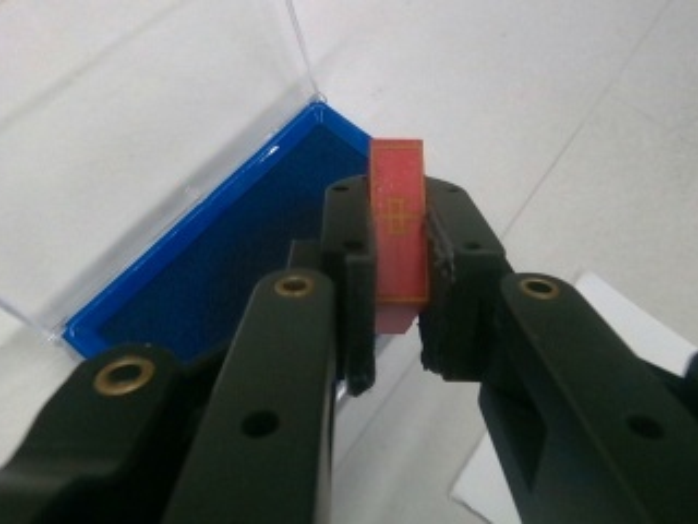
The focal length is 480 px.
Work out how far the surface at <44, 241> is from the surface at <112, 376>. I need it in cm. 14.9cm
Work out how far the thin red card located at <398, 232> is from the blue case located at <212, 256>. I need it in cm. 9.2cm
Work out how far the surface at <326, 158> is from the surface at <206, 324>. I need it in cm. 8.1cm
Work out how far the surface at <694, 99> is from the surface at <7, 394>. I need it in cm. 33.6cm
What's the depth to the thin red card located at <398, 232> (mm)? 102mm
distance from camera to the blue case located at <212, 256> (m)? 0.172m
